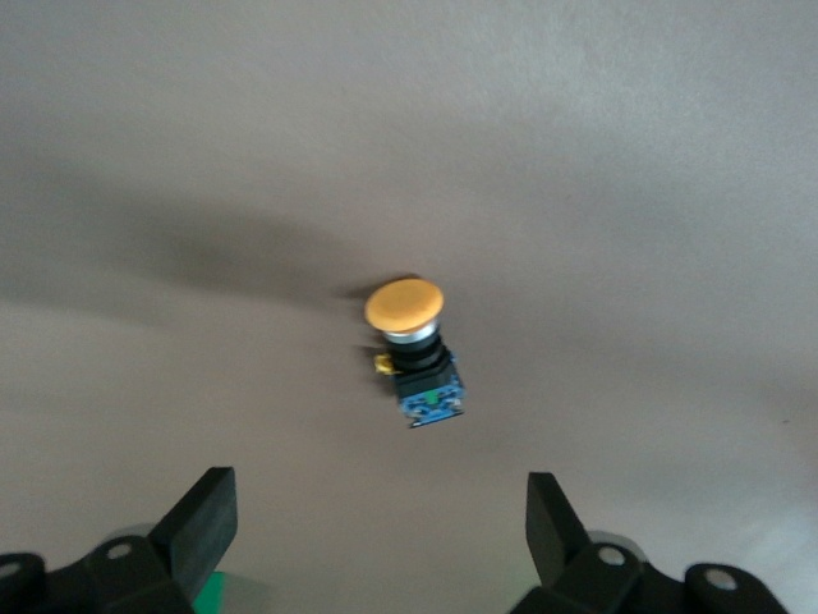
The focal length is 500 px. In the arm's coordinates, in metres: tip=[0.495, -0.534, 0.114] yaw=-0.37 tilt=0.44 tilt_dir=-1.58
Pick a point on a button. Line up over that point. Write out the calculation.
Button: pixel (412, 352)
Where the gripper would land: (355, 321)
Gap right in the image: about 0.026 m
Gap up in the image: about -0.007 m
Image right, in the arm's axes = (cos(yaw), sin(yaw)) = (cos(-0.37), sin(-0.37)) = (0.932, -0.362)
Image up, in the arm's axes = (-sin(yaw), cos(yaw)) = (0.362, 0.932)
Move = gap right * image right + gap up * image up = 0.026 * (0.932, -0.362) + (-0.007) * (0.362, 0.932) = (0.022, -0.016) m
Target = tip + move = (0.495, -0.534) + (0.022, -0.016) = (0.517, -0.550) m
Distance to move = sqrt(0.022^2 + (-0.016)^2) = 0.027 m
Lined up already (within 0.02 m)? 0.027 >= 0.02, so no
